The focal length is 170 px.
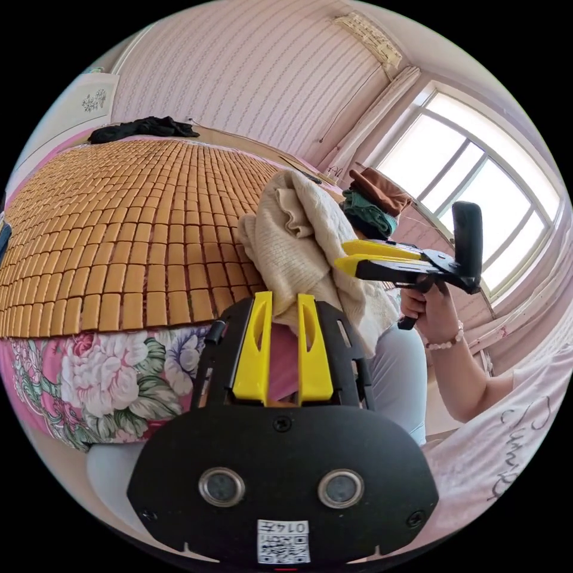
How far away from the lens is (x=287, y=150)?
1830 millimetres

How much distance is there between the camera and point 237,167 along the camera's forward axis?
0.565 m

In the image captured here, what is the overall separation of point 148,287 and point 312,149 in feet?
9.091

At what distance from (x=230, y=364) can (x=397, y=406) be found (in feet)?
1.556

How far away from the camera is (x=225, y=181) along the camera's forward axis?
0.432 meters

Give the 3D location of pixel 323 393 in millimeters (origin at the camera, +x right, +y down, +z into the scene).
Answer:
(14, 41, 60)

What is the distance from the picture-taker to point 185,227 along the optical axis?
24.4 cm

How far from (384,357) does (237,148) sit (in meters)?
1.350

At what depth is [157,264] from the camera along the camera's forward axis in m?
0.186

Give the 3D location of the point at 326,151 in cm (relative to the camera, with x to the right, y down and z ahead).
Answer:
(58.6, -215.5, 200.5)

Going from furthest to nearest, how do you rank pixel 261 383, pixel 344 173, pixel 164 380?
pixel 344 173 > pixel 164 380 > pixel 261 383

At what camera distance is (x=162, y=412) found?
113 mm

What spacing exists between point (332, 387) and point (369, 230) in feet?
2.854

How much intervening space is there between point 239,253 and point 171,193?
0.234 metres

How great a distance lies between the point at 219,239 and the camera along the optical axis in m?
0.268

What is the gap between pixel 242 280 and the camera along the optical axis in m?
0.241

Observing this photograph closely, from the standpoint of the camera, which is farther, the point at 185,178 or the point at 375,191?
the point at 375,191

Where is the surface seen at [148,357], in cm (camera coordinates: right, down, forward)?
(-14.3, 6.7, 12.7)

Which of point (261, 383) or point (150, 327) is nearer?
point (261, 383)

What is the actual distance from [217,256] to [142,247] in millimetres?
117

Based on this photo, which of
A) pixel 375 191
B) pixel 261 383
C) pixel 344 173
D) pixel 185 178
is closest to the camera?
pixel 261 383

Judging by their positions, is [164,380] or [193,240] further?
[193,240]

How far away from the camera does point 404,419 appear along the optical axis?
0.288m
